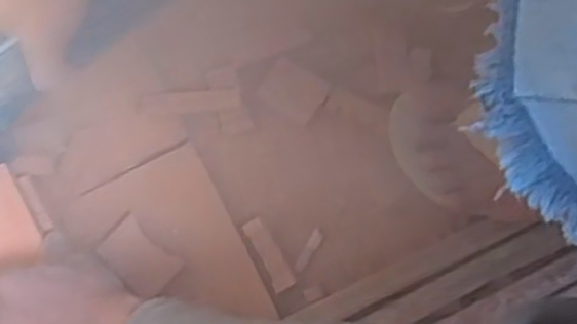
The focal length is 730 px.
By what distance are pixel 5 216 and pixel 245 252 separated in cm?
19.9

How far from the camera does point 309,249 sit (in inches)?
24.61

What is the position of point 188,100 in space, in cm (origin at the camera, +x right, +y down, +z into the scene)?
(-8.8, -5.4, 63.4)

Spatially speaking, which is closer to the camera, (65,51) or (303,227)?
(65,51)

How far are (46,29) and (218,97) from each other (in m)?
0.193

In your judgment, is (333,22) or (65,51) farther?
(333,22)

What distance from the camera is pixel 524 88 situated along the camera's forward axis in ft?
0.921

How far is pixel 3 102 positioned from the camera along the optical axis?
513 mm

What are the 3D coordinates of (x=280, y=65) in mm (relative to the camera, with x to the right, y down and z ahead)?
(-8, -87, 649)

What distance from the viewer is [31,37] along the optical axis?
47.8cm

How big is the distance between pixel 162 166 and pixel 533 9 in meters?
0.421

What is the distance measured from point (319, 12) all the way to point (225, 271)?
0.244 m

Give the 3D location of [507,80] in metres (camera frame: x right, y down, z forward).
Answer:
(0.079, -0.031, 0.282)

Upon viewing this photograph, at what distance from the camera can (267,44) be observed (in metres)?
0.652

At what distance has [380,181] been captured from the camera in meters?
0.641

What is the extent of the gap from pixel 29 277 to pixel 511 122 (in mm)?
336

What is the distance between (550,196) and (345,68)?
1.185 feet

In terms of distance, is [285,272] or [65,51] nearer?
[65,51]

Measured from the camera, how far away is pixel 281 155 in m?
0.638

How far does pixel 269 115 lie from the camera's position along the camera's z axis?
2.095ft

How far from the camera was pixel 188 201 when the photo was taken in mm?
623
